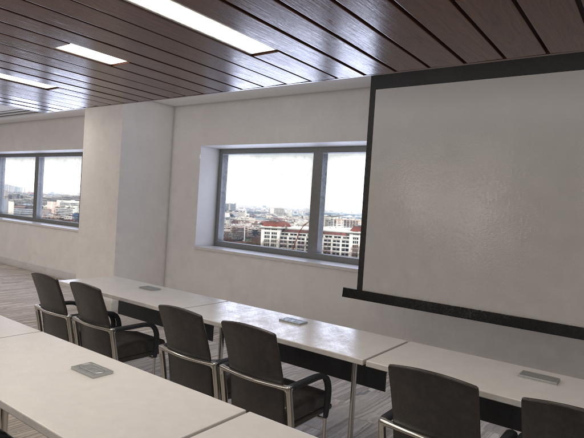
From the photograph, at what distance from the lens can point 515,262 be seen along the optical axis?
405 cm

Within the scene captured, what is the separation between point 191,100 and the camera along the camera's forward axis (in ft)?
22.6

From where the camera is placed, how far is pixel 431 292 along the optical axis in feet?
14.6

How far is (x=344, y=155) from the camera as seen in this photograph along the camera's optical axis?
6.23 meters

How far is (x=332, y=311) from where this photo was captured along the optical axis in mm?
5793

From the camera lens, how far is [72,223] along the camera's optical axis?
9723 mm

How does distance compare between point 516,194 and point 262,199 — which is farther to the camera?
point 262,199

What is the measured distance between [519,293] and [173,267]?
4.91m

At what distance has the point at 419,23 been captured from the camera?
243cm

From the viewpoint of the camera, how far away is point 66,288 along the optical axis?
27.2 feet

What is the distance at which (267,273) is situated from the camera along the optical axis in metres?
6.37

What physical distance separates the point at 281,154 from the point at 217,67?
11.2 feet

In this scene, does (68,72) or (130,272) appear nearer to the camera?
(68,72)

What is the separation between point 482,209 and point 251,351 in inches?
98.5

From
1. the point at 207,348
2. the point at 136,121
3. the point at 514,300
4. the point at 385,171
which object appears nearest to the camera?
the point at 207,348

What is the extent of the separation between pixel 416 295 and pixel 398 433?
2426 millimetres

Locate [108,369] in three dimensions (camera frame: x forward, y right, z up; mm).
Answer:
(2226, -810, -660)

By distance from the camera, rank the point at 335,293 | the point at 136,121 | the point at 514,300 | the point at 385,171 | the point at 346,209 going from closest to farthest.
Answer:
the point at 514,300, the point at 385,171, the point at 335,293, the point at 346,209, the point at 136,121

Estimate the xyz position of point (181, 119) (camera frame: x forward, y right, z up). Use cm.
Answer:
(738, -161, 145)

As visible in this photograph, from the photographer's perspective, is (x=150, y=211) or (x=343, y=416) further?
(x=150, y=211)

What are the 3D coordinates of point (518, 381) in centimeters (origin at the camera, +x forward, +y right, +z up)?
(246, 110, -79)

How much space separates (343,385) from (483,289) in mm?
1482

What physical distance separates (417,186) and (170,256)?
4208 mm
